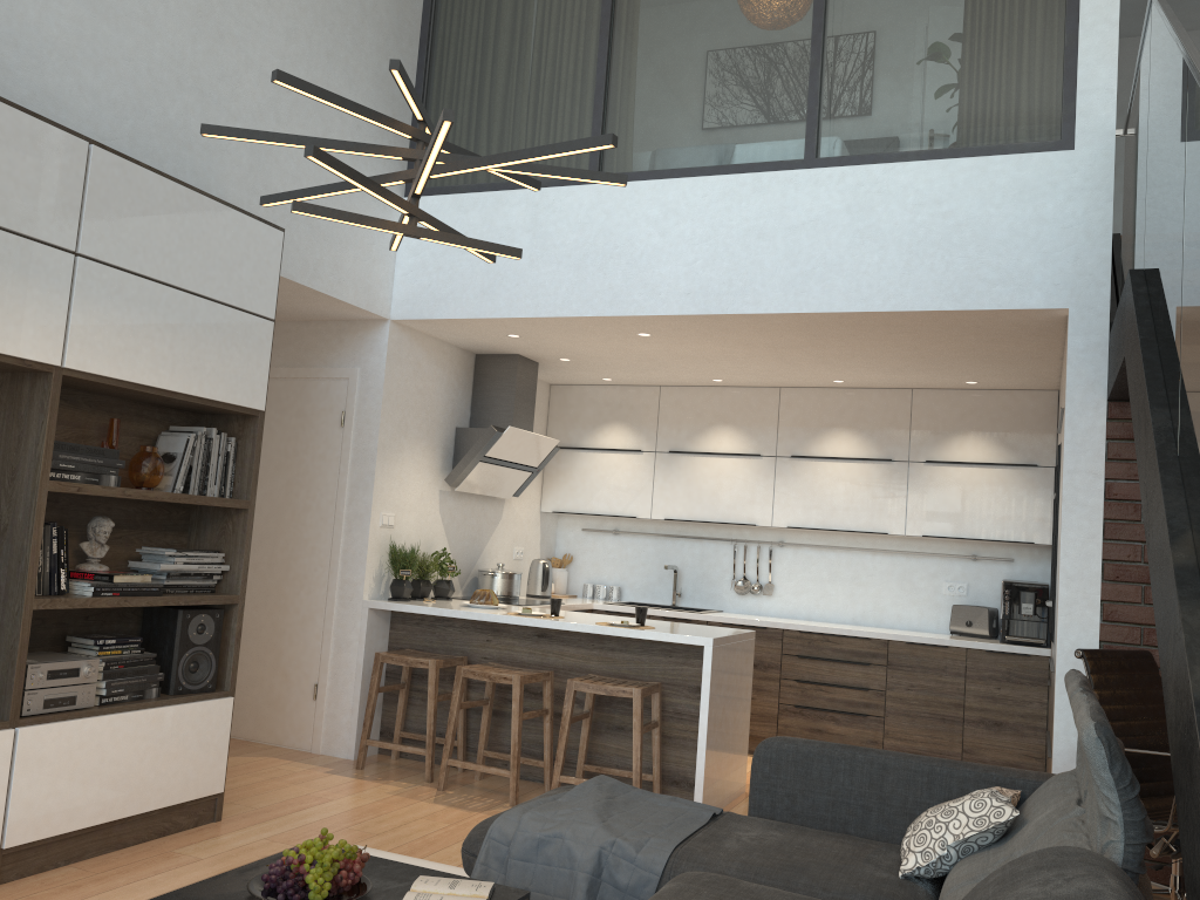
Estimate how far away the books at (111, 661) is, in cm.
392.3
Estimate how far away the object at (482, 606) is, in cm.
577.8
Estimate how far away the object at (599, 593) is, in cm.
761.8
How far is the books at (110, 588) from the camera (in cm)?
386.6
